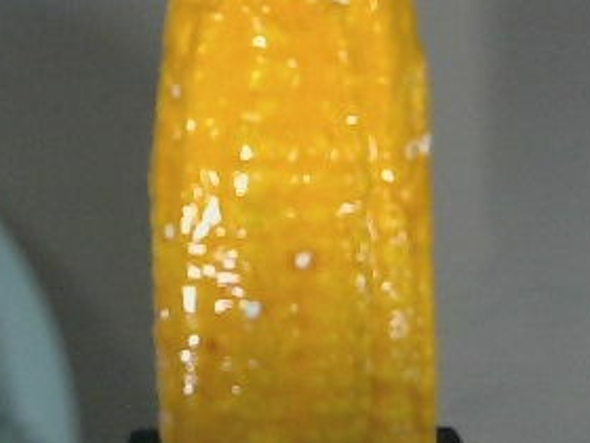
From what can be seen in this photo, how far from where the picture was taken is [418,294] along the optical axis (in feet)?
0.422

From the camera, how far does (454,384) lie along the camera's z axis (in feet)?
1.072

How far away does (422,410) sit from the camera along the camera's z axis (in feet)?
0.431

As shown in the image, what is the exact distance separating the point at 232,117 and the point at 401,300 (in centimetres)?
3.2

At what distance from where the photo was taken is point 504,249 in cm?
32.2

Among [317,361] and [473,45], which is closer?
[317,361]

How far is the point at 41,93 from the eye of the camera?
0.312 meters

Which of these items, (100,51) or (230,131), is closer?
(230,131)

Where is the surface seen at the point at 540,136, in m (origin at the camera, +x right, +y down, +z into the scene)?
(0.079, -0.028, 0.319)

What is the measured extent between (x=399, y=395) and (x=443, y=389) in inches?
8.04

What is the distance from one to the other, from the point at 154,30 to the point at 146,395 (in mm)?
120

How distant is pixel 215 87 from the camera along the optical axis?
123mm

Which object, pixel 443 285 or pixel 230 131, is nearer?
pixel 230 131

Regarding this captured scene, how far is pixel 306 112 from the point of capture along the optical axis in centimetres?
12.2

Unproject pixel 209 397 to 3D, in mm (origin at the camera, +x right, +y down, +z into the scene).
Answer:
(-11, 22, 125)

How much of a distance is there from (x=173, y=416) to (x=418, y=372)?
3.2cm

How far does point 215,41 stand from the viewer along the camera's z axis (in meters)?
0.124

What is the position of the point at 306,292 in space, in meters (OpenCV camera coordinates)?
(0.001, 0.009, 0.123)

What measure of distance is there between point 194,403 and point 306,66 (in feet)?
0.149

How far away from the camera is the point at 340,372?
125 mm

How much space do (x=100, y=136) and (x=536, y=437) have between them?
0.564 feet
